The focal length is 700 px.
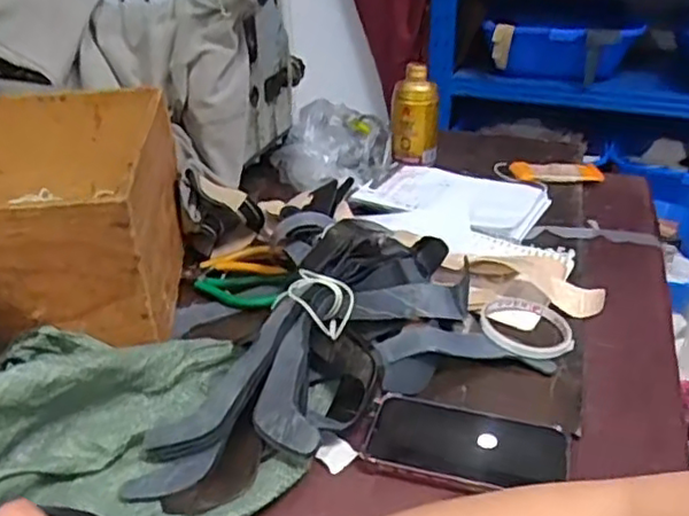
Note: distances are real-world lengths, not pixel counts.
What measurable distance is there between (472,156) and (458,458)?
1.978 ft

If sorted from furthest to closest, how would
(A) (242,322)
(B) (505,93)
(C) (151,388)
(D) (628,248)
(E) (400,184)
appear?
(B) (505,93)
(E) (400,184)
(D) (628,248)
(A) (242,322)
(C) (151,388)

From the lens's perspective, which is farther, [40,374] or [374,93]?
[374,93]

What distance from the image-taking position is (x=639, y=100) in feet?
6.632

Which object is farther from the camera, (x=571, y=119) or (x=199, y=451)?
(x=571, y=119)

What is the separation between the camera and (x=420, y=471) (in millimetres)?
502

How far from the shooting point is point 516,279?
2.307 ft

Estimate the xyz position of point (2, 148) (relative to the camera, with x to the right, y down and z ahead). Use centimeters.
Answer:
(-34.6, -11.2, 73.8)

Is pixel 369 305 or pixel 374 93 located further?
pixel 374 93

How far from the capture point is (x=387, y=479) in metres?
0.506

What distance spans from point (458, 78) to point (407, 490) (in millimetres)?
1864

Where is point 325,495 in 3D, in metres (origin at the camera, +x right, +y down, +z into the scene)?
(-0.013, 0.167, 0.494)

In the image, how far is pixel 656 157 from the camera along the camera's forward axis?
2.429 metres

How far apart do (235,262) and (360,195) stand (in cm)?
20.2

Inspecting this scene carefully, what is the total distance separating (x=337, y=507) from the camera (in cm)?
49.2

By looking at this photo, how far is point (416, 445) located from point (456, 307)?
5.23 inches

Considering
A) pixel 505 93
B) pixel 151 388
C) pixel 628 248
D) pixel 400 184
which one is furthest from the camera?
pixel 505 93

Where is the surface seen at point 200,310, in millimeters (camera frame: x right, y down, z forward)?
(-139, 51, 690)

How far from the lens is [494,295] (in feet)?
2.311

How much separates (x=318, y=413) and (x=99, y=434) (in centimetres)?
16.1

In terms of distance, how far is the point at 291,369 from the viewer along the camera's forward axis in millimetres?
531

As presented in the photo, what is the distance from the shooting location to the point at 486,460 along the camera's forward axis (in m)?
0.529

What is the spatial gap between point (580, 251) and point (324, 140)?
0.357 metres
